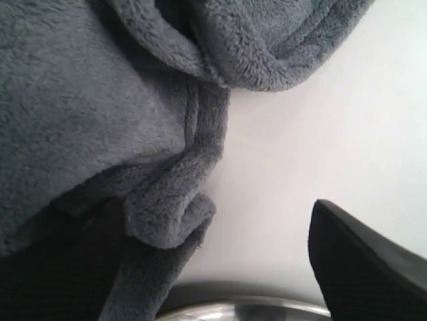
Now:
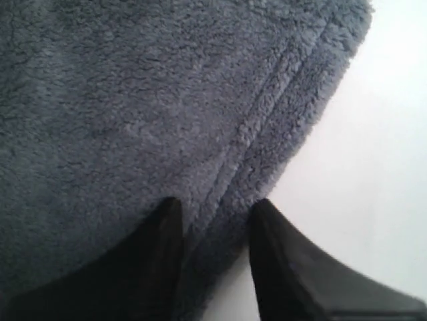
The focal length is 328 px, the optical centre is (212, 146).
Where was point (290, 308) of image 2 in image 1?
on the gripper
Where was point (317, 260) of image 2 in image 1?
on the gripper
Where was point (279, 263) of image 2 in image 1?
on the gripper
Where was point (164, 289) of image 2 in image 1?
on the gripper
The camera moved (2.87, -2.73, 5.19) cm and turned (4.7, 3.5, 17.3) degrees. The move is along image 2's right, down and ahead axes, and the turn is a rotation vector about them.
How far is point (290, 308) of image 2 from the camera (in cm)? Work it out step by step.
In image 1: it moves with the camera, so can't triangulate
Depth by eye ≈ 6.6 cm
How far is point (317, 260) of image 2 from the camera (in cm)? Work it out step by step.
In image 1: it moves with the camera, so can't triangulate
Depth by eye ≈ 7.6 cm
